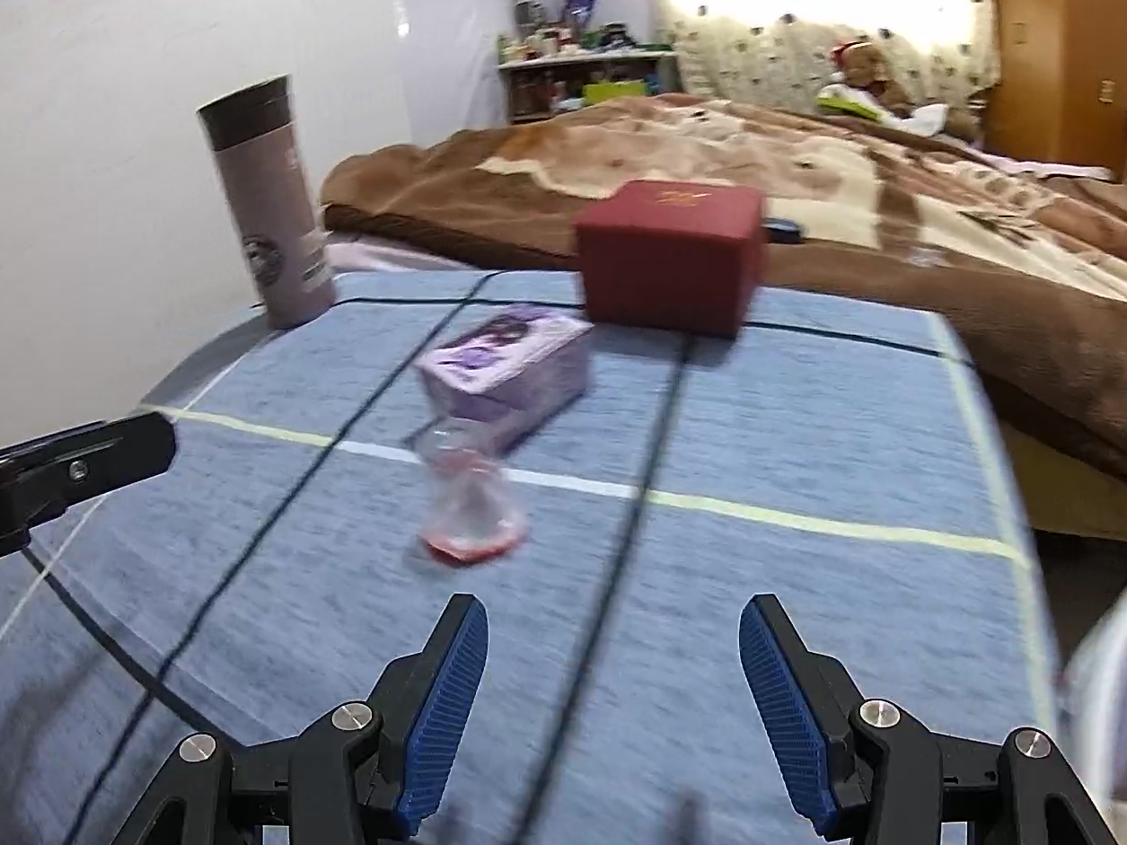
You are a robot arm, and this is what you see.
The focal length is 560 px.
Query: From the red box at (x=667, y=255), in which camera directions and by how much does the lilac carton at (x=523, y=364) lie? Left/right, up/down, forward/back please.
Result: left 7.0 cm, down 7.0 cm, back 4.5 cm
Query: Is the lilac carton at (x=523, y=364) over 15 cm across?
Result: no
